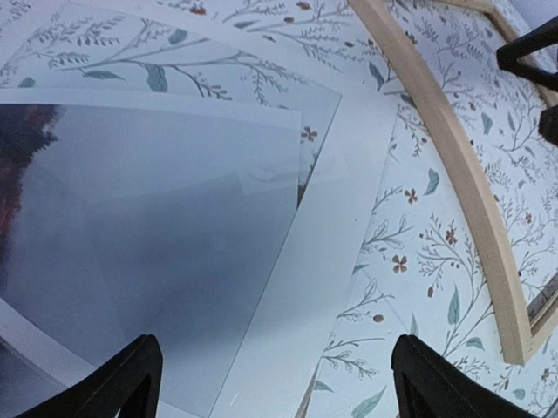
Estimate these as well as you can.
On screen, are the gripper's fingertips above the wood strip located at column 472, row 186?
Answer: No
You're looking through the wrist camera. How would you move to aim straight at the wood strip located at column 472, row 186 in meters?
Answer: Right 0.160 metres, up 0.011 metres
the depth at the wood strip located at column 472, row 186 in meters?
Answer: 0.208 metres
